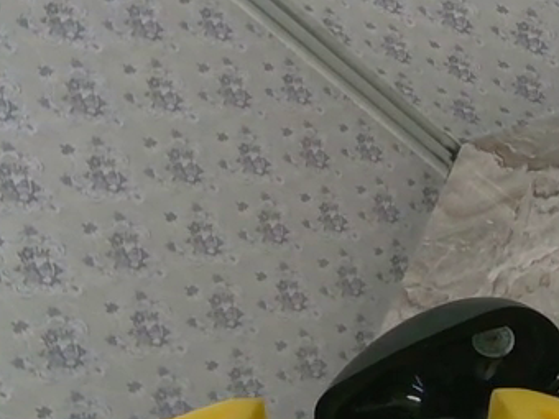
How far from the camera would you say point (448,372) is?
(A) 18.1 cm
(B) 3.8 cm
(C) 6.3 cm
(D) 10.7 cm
D
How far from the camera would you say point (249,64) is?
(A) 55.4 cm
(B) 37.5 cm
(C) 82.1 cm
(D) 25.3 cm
C
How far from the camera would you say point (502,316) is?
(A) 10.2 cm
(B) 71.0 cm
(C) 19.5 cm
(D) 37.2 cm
A
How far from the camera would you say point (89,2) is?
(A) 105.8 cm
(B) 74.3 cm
B
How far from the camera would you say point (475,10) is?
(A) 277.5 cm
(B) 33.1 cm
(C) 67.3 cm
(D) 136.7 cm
C
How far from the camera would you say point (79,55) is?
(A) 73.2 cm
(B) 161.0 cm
A
